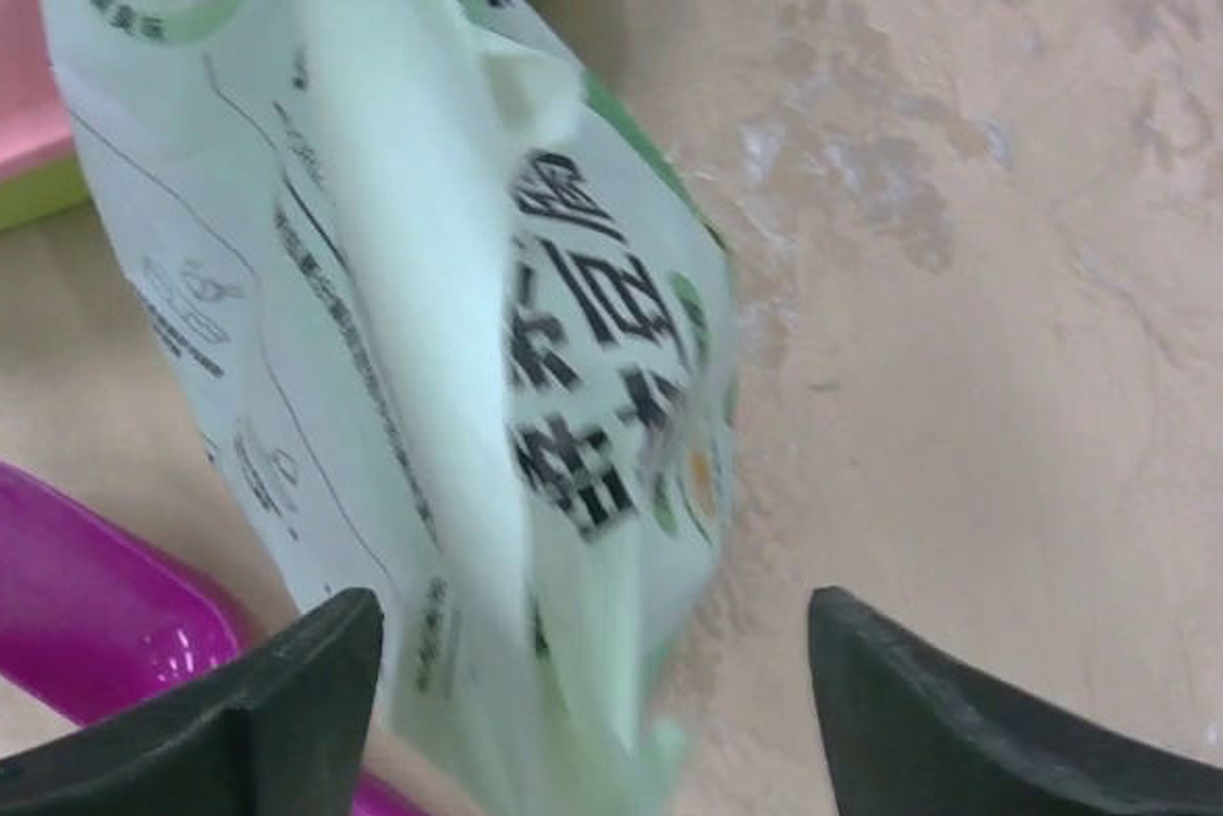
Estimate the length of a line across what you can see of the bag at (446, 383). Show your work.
Real size ≈ 12.7 cm
Edges: (245, 505), (708, 226)
Size in the image = √((708 - 245)² + (505 - 226)²) = 541 px
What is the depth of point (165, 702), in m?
0.096
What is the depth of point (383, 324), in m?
0.119
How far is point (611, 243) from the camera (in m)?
0.172
